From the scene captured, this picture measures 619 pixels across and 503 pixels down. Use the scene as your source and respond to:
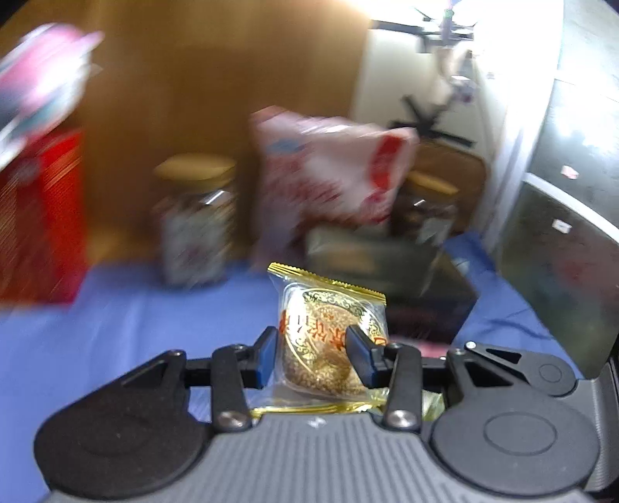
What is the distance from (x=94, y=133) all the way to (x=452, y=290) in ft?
1.622

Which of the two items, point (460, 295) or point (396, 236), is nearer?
point (460, 295)

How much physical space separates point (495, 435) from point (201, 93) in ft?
1.339

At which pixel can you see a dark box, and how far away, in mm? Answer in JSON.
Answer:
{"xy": [406, 278], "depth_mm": 310}

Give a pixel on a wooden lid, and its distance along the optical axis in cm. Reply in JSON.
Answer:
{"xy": [196, 170], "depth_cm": 29.4}

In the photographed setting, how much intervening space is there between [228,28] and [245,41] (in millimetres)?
30

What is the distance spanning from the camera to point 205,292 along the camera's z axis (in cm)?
35.1

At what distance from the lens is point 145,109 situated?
0.281 metres

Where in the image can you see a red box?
[39,216]

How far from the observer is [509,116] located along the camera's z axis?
50.1cm

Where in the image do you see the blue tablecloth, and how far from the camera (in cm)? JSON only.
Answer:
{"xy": [135, 329], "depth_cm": 26.2}

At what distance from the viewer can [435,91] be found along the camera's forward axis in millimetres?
401

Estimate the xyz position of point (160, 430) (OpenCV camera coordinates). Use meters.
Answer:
(-0.035, 0.037, 0.050)

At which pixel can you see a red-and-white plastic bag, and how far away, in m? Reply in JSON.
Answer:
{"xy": [333, 170], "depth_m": 0.366}

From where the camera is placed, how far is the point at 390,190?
15.92 inches

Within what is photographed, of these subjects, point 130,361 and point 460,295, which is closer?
point 130,361

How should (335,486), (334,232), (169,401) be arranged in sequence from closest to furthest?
(335,486), (169,401), (334,232)

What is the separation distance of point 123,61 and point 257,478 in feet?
1.375

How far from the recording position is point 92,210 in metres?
0.313

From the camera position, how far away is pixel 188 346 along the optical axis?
0.266m

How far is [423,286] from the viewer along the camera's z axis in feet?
0.993

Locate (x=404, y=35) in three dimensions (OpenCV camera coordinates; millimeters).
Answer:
(144, -374, 341)
